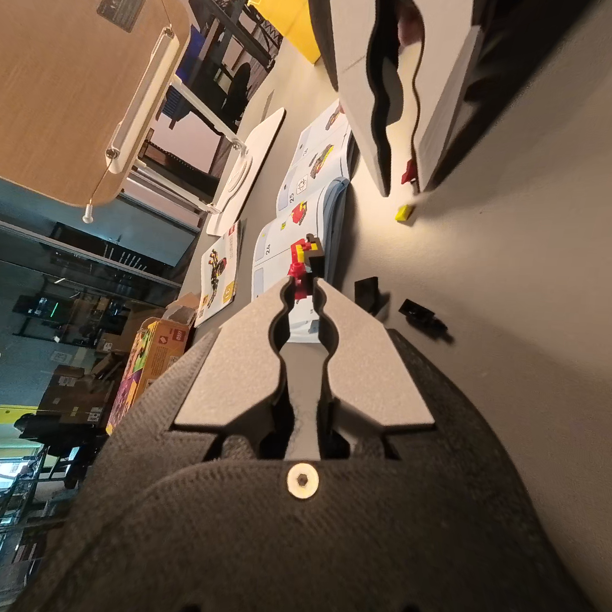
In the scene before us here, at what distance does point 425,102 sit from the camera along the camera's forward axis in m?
0.124

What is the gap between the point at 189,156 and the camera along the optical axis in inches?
169.67

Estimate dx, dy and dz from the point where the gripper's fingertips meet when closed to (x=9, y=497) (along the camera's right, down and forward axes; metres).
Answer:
(-3.667, 2.380, 3.026)

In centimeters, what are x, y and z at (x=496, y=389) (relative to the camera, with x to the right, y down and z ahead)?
(7.2, 3.2, 9.7)

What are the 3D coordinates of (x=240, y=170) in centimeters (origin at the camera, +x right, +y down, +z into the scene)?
(-11.3, -23.3, 44.1)

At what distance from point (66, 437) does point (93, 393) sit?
558mm

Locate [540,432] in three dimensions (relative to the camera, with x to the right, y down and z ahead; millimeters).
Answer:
(77, 42, 85)

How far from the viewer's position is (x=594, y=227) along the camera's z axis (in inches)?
3.60

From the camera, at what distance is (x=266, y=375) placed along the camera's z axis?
77 mm

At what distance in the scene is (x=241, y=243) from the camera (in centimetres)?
35.2

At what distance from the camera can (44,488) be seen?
11.115 feet

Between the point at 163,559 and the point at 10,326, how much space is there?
5.803m

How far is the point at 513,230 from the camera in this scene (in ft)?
0.362

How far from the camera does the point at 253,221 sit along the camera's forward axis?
1.148ft

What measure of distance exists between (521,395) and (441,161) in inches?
4.70

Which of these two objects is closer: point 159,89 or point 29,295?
point 159,89

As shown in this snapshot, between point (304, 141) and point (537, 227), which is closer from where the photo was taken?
point (537, 227)

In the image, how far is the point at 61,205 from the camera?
3484 millimetres

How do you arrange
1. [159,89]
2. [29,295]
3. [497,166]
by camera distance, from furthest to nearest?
[29,295]
[159,89]
[497,166]

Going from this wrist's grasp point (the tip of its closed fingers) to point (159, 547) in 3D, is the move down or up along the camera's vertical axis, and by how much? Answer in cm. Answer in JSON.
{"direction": "down", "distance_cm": 5.4}

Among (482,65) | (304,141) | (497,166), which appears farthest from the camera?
(304,141)

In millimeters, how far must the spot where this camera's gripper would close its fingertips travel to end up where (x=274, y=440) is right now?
110

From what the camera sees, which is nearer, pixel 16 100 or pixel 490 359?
pixel 490 359

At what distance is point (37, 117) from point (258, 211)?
28.6cm

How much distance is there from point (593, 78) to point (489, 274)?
90 mm

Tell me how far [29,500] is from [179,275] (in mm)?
3349

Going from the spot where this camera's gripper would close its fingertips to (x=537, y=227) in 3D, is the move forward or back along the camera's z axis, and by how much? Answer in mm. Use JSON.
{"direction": "back", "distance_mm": 48}
